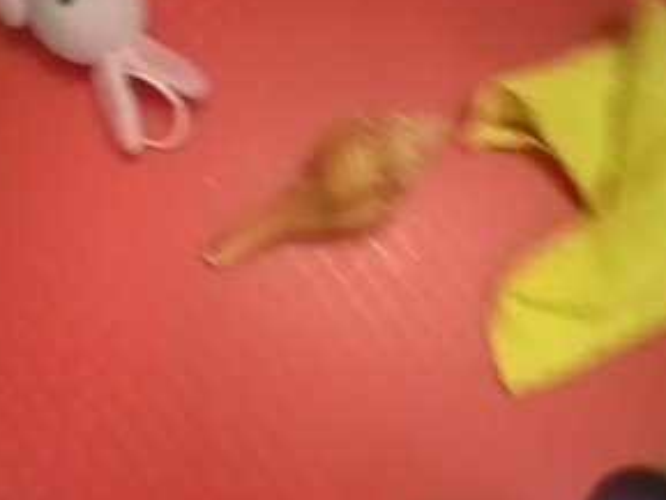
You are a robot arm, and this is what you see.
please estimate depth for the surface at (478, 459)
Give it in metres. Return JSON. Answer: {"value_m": 0.244}
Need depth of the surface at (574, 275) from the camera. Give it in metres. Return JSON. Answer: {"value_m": 0.247}
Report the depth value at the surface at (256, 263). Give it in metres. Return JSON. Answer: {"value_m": 0.246}
